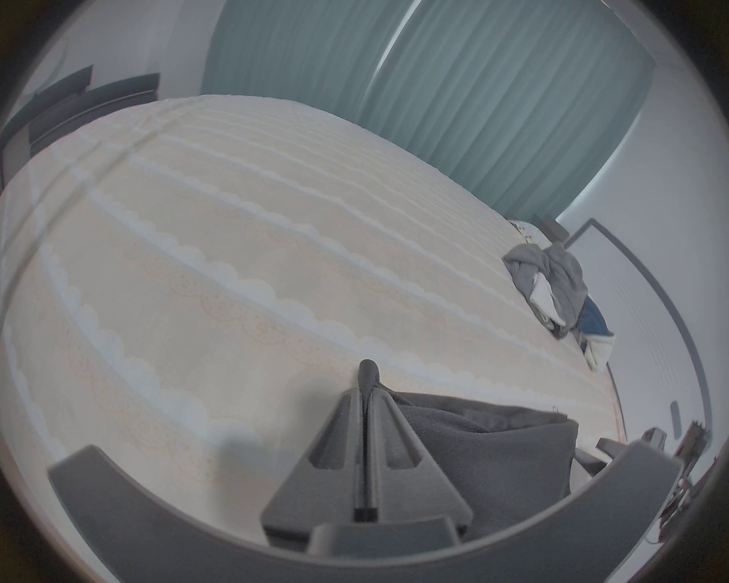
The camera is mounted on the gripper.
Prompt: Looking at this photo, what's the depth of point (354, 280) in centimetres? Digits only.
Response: 15.7

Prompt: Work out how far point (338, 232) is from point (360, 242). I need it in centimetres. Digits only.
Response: 2.4

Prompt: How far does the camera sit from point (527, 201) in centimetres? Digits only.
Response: 116.0

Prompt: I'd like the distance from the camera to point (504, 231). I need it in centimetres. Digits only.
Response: 68.9

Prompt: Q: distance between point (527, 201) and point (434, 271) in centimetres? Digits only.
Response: 165.8

